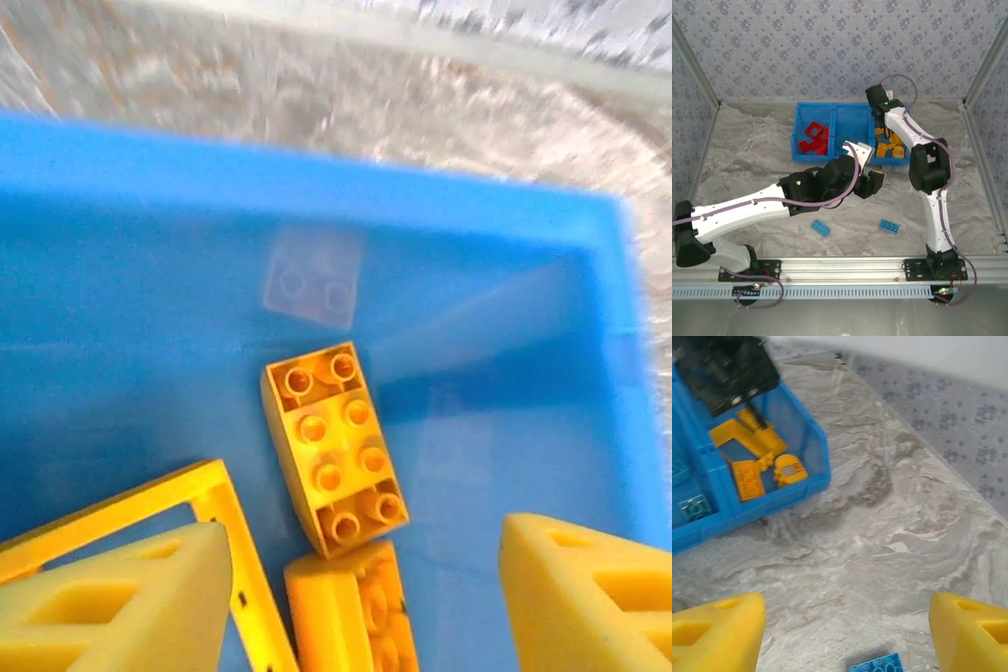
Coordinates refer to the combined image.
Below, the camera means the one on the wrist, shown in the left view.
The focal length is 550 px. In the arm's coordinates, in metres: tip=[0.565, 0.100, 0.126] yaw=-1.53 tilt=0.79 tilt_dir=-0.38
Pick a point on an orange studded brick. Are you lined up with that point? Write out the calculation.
Orange studded brick: pixel (333, 448)
Where the gripper would land, going straight down: (251, 518)
Offset right in the image ≈ 0.022 m
Offset up in the image ≈ 0.021 m
Image right, in the arm's axes = (cos(yaw), sin(yaw)) = (cos(-1.53), sin(-1.53)) = (0.041, -0.999)
Image up, in the arm's axes = (-sin(yaw), cos(yaw)) = (0.999, 0.041)
Move = offset right × image right + offset up × image up = 0.022 × (0.041, -0.999) + 0.021 × (0.999, 0.041) = (0.022, -0.021) m
Target = tip + move = (0.565, 0.100) + (0.022, -0.021) = (0.587, 0.079) m
Distance to move = √(0.022² + (-0.021)²) = 0.030 m
Lined up (within 0.02 m)? 0.030 ≥ 0.02, so no
